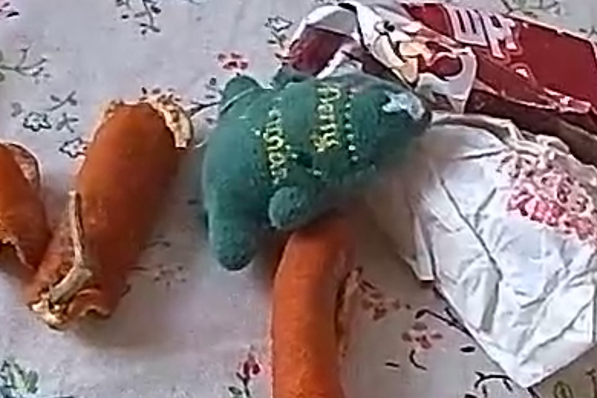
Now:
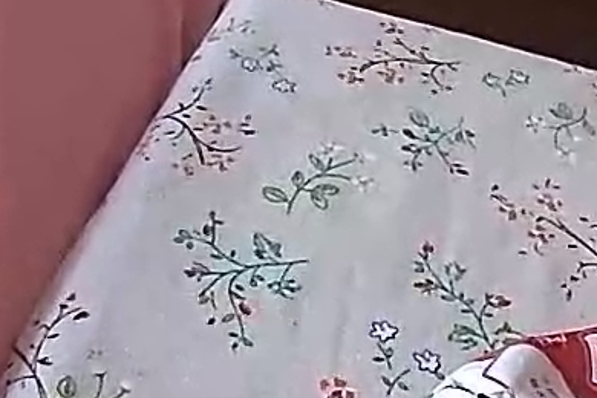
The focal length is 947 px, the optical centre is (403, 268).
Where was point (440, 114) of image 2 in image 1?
out of view
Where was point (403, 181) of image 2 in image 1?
out of view
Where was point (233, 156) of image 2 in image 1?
out of view
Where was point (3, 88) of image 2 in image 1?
out of view
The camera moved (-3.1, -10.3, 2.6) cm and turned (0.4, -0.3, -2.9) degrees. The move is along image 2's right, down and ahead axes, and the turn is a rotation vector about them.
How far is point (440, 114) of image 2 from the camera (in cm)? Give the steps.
Match in image 1: out of view, so can't triangulate
Depth ≈ 36.3 cm
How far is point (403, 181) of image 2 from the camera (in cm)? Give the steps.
Match in image 1: out of view, so can't triangulate
Depth ≈ 33.4 cm
